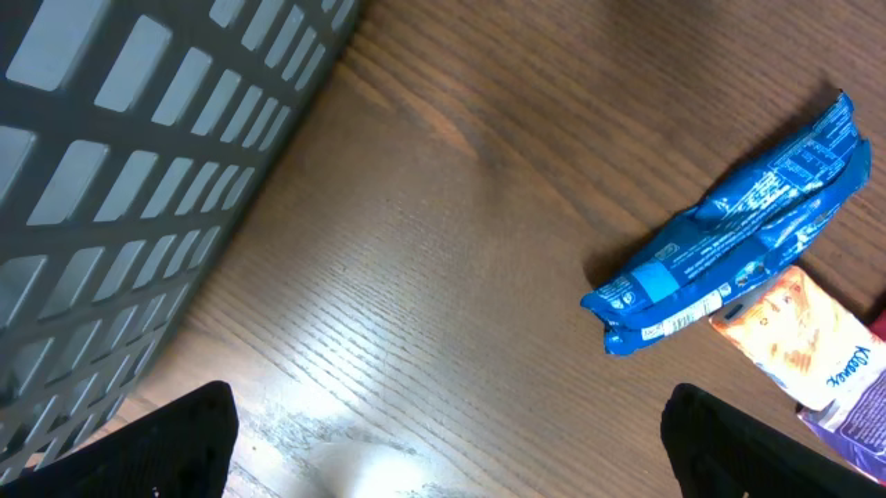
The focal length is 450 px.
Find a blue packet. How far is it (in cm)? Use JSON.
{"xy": [727, 244], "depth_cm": 25.4}
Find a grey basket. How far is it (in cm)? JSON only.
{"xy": [158, 89], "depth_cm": 13.2}
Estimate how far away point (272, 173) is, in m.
0.285
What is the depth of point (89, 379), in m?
0.200
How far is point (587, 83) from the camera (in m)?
0.275
